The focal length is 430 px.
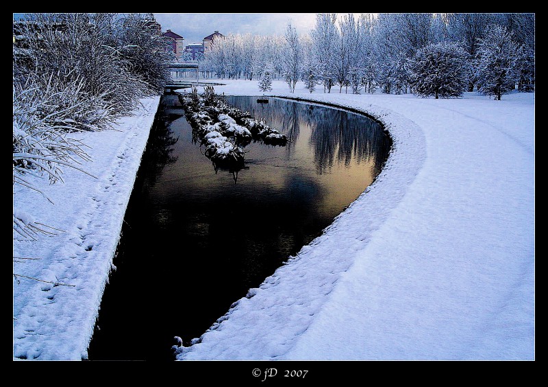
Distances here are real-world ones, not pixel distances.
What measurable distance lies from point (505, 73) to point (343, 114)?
455 inches

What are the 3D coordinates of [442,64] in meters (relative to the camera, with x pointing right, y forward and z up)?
(12.80, 32.84, 9.83)

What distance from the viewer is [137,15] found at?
27.7 m

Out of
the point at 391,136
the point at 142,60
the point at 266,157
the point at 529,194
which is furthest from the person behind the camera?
the point at 142,60

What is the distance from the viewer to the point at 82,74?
49.8 feet

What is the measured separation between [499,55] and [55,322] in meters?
31.7

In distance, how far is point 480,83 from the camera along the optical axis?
32406mm

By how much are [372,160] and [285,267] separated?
829 cm

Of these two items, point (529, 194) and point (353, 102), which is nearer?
point (529, 194)

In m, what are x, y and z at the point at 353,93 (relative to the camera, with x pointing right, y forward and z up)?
(8.17, 44.56, 10.30)

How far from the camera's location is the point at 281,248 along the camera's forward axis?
661 cm

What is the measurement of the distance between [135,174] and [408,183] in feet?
19.7

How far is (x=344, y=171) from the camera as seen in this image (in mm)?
11961

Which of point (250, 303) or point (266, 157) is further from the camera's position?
point (266, 157)

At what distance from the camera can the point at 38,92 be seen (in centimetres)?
914

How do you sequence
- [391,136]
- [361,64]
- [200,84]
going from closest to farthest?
[391,136], [361,64], [200,84]

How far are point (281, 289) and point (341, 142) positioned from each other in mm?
12646

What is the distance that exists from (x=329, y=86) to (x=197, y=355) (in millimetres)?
45200

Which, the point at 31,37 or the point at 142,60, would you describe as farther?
the point at 142,60

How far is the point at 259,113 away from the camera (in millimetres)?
27422

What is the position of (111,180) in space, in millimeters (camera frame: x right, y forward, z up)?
(-3400, 9016, 265)

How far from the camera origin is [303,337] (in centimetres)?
364

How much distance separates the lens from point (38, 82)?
40.0 feet
